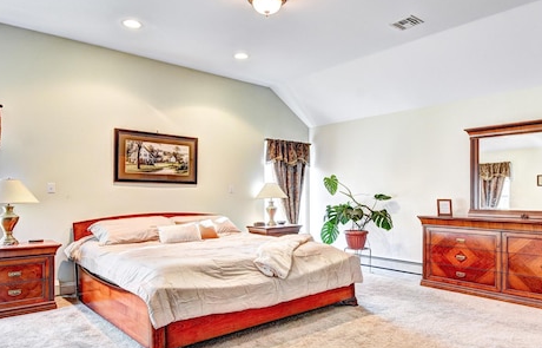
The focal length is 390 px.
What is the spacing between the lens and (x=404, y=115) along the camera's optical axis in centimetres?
563

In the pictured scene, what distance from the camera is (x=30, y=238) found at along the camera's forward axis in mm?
4013

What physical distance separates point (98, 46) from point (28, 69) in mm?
798

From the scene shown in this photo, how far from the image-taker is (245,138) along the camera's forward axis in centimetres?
586

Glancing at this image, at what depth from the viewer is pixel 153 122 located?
495 centimetres

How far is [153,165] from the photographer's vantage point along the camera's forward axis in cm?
487

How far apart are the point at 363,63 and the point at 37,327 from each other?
4.53m

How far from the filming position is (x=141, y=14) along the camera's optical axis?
372 cm

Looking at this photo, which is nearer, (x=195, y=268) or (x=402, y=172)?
(x=195, y=268)

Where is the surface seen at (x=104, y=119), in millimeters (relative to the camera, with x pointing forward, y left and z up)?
(4568, 1953, 632)

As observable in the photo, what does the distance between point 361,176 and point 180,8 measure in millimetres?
3713

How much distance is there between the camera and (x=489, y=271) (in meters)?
4.15

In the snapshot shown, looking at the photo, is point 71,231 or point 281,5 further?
point 71,231

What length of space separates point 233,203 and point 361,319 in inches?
108

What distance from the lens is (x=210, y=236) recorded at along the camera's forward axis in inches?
174

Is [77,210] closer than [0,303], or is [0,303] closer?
[0,303]

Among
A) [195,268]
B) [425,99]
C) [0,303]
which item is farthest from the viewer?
[425,99]

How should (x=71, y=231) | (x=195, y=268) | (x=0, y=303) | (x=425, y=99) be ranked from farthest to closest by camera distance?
(x=425, y=99) → (x=71, y=231) → (x=0, y=303) → (x=195, y=268)

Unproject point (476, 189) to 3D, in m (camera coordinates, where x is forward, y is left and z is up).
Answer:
(4.73, -2.50, -0.19)

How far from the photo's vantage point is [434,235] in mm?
4646

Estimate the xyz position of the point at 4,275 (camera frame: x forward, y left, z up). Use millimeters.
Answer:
(3444, 2394, -911)

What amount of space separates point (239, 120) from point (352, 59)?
184 cm

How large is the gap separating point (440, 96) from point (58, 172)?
15.5ft
